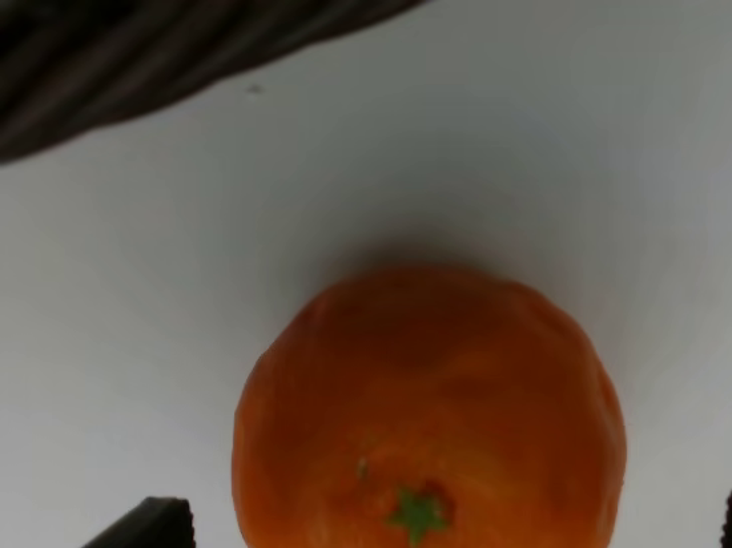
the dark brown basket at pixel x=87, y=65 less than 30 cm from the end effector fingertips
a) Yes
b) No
a
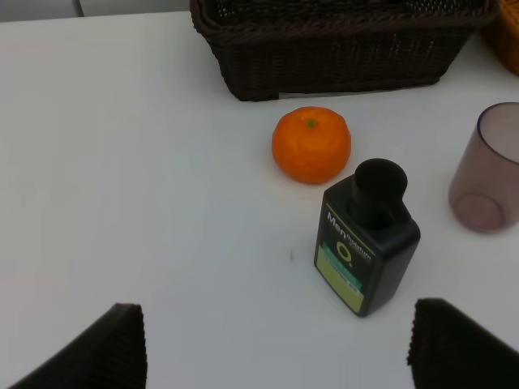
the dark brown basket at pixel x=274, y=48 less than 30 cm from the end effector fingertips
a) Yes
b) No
b
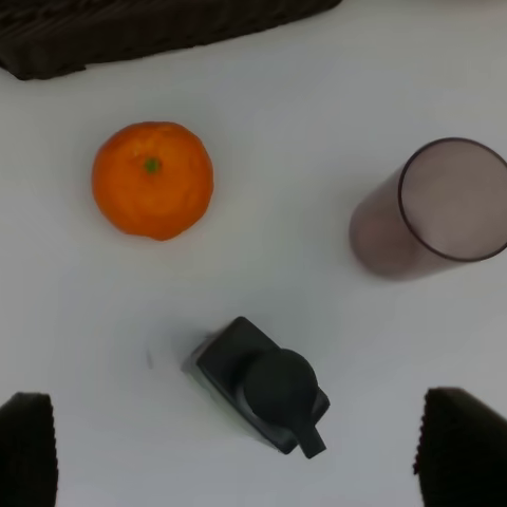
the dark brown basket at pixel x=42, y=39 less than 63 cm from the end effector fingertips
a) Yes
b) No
a
